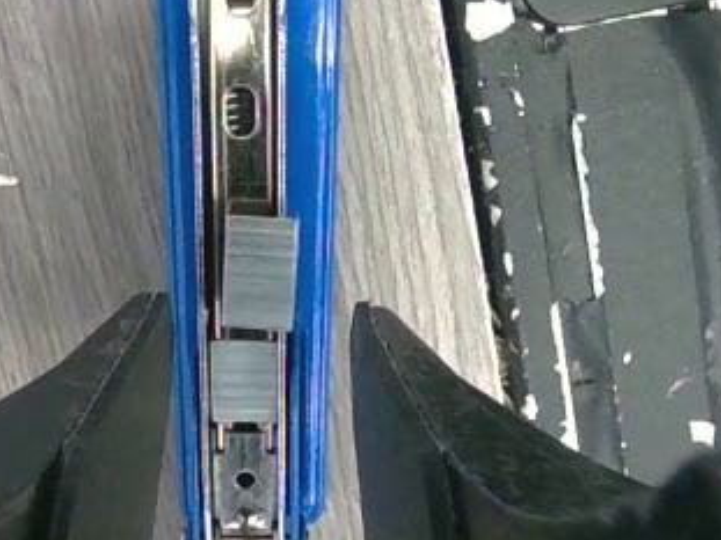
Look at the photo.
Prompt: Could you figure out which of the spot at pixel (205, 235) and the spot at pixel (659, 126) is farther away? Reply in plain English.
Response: Ranking the spot at pixel (205, 235) and the spot at pixel (659, 126) by depth, the farther comes out as the spot at pixel (659, 126).

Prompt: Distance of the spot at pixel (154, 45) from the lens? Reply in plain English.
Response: The camera sees the spot at pixel (154, 45) at a depth of 17.7 cm.

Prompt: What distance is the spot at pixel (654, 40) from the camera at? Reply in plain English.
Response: Relative to the camera, the spot at pixel (654, 40) sits at a depth of 18.3 cm.

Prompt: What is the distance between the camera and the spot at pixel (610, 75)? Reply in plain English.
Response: The spot at pixel (610, 75) lies at roughly 18.5 cm from the camera.

